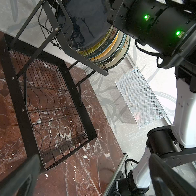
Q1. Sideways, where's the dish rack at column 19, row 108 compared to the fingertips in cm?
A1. 20.1 centimetres left

